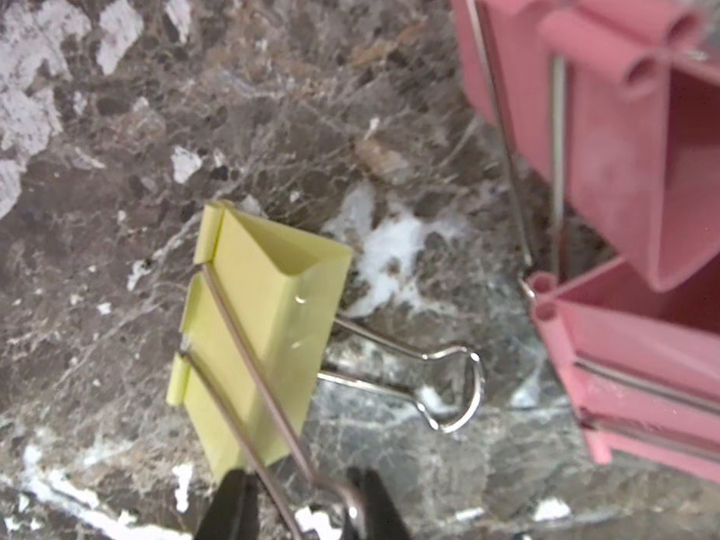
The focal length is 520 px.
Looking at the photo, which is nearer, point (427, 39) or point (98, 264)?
point (427, 39)

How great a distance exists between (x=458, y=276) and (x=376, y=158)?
30 millimetres

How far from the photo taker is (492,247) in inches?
4.49

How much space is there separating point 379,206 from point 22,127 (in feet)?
0.288

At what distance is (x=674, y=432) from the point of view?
100 mm

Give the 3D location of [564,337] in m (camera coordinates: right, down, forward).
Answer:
(0.032, 0.009, 0.089)

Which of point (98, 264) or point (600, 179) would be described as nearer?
point (600, 179)

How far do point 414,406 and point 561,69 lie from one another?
3.38 inches

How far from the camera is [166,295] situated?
12.6 centimetres

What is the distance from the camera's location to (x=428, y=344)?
0.124 meters

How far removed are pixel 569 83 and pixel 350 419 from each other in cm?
9.3

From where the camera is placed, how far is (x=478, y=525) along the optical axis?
0.457 ft

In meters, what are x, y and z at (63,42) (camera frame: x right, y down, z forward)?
(-0.068, -0.048, 0.106)

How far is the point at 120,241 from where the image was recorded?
12.2 centimetres

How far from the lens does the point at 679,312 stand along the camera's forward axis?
80 millimetres

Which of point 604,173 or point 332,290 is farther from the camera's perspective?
point 332,290

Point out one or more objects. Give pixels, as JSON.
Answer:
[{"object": "small yellow clip", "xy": [265, 333]}]

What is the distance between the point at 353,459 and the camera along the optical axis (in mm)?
137
